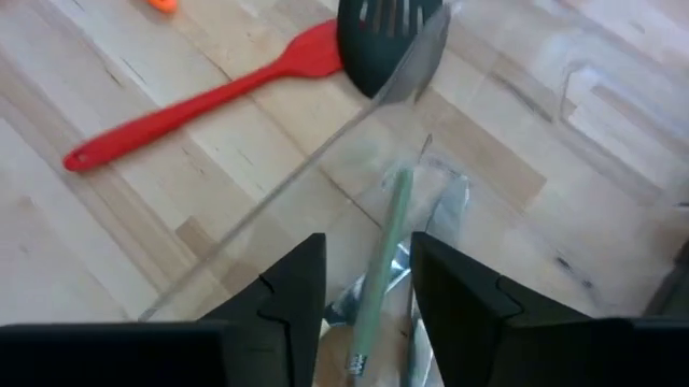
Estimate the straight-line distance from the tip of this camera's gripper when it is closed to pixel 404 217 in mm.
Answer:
106

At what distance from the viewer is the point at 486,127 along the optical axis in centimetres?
23.6

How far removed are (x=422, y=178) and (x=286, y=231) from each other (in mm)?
91

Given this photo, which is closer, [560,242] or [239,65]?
[560,242]

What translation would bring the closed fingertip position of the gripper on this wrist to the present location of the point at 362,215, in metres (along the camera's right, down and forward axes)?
(0.001, -0.005, 0.109)

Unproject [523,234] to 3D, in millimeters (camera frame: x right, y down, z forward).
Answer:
(111, 25, 215)

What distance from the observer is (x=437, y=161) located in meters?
0.230

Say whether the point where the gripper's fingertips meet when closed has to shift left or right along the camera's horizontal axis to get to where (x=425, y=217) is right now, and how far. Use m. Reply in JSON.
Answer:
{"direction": "right", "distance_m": 0.040}

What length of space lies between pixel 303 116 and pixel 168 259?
0.401 ft

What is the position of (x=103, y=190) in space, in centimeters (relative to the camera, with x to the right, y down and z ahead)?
(-14.9, -0.2, 21.8)

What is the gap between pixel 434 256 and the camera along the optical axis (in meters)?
0.088

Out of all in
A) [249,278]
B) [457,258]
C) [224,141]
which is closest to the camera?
[457,258]

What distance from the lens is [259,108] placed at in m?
0.237

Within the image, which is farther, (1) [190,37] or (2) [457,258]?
(1) [190,37]

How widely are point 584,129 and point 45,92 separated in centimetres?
36.7

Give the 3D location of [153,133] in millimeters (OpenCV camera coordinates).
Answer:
(-119, -38, 219)

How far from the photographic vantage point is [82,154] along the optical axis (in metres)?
0.212

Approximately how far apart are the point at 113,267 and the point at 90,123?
0.099 m

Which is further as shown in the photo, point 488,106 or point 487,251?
point 488,106

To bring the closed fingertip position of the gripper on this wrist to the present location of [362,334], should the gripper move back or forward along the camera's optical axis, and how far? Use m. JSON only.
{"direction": "forward", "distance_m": 0.073}

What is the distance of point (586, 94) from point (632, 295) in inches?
5.37

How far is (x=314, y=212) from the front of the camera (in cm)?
21.8

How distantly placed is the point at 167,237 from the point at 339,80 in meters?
0.151

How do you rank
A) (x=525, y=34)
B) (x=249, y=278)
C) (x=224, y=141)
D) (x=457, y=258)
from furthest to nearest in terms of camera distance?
1. (x=525, y=34)
2. (x=224, y=141)
3. (x=249, y=278)
4. (x=457, y=258)

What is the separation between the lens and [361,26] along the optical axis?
23.4 centimetres

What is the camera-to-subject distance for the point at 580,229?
0.218m

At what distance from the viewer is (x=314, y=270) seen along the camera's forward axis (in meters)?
0.082
